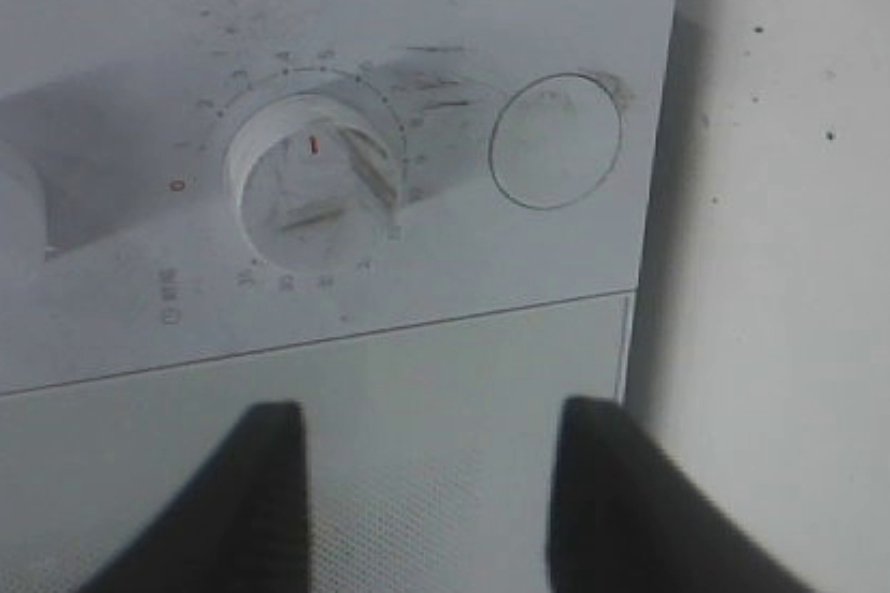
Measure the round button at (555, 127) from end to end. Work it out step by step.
Real size ~ 3.4 cm
Endpoints: (555, 76), (555, 207)
Size in pixels = 207 - 76 = 131 px
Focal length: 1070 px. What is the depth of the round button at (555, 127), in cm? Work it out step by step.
Depth = focal length * real size / size in pixels = 1070 * 3.4 / 131 = 27.8 cm
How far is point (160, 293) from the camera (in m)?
0.247
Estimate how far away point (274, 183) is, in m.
0.229
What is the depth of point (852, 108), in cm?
22.9
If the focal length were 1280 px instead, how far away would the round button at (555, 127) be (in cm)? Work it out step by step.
Depth = focal length * real size / size in pixels = 1280 * 3.4 / 131 = 33.2 cm
